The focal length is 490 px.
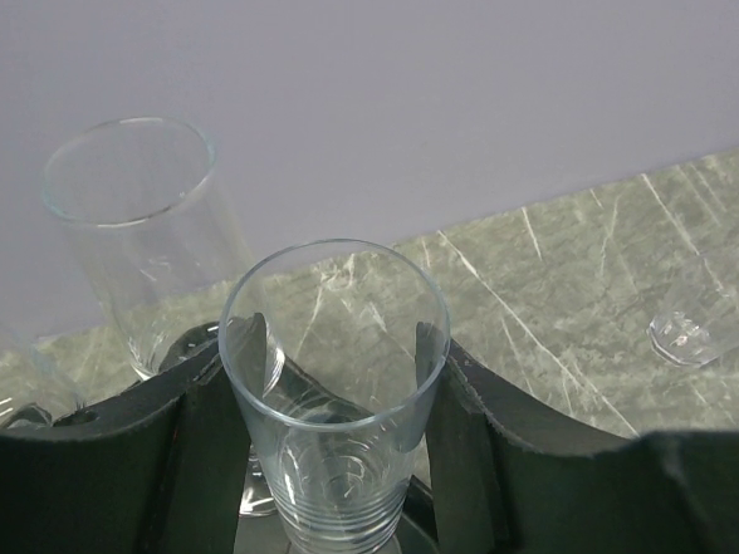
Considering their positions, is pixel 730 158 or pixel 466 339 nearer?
pixel 466 339

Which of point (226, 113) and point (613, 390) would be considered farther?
point (613, 390)

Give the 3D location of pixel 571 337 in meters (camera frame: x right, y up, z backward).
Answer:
(0.159, -0.048, -0.390)

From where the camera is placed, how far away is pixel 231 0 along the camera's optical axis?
0.25 m

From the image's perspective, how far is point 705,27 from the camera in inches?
15.68

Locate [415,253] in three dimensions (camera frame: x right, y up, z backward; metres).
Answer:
(0.041, 0.021, -0.439)

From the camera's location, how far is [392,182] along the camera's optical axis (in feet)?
1.29

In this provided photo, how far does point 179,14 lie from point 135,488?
0.25 m

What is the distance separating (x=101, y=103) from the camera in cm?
26.4

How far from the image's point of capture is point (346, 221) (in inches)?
15.95

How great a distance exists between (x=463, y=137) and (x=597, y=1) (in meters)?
0.13

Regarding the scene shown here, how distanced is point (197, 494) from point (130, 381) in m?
0.30

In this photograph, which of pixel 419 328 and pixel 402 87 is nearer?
pixel 419 328

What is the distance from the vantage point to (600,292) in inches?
16.47

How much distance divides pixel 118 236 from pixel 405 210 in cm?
22.4

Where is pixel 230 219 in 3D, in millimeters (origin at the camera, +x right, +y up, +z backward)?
(-101, 42, -357)

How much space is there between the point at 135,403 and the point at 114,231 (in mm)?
279

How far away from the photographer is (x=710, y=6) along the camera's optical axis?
0.38m

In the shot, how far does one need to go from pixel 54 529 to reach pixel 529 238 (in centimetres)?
44.6

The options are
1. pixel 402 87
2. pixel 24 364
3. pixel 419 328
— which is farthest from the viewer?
pixel 24 364

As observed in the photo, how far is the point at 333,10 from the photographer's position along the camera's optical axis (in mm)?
274

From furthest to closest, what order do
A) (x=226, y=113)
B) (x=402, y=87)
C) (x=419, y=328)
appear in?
(x=402, y=87), (x=226, y=113), (x=419, y=328)

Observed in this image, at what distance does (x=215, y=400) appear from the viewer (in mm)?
97
